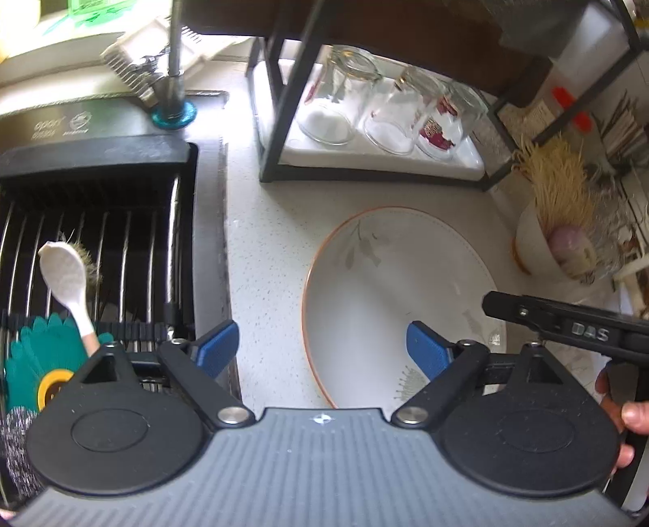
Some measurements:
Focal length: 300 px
(1) Please tell me the depth of the white spoon located at x=69, y=280 as seen from the camera.
Solution: 20.1 cm
(2) In three-dimensional space, how far apart are the white spoon located at x=69, y=280 and the black dish rack located at x=100, y=227?
Solution: 7.1 cm
(3) Compute the depth of the black dish rack located at x=100, y=227 in camera coordinates.
Solution: 25.1 cm
(4) What is the depth value of the faucet located at x=174, y=61?
Solution: 19.1 cm
(5) From where this photo was taken, how far away is the spot at x=223, y=158?
Solution: 24.6 cm
(6) Can you tell if the spot at x=443, y=151 is closer to the camera than the spot at x=393, y=389?
Solution: no
